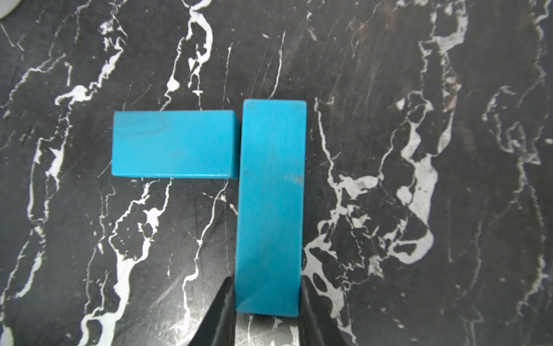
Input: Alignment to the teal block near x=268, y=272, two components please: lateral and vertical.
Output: left 0.1 cm, up 1.9 cm
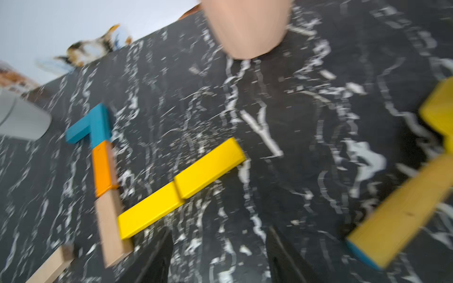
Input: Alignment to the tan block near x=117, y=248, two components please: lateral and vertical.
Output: left 13.2 cm, down 11.4 cm
